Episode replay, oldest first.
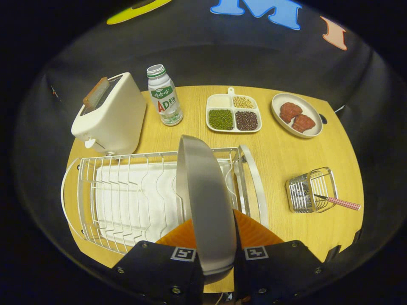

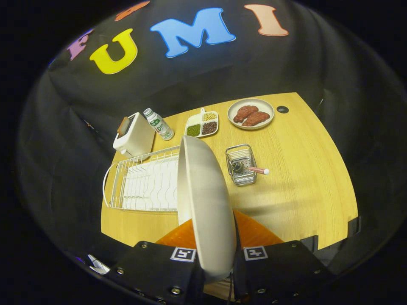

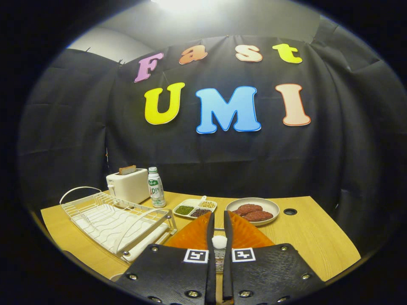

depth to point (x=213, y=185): 75.1 cm
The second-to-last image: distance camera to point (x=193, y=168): 9.7 cm
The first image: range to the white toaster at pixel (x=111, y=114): 23.3 cm
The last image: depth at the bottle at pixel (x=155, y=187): 54.0 cm
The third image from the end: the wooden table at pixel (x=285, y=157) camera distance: 33.2 cm
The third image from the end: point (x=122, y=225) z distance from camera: 25.5 cm
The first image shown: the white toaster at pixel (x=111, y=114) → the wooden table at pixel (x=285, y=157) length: 43.8 cm
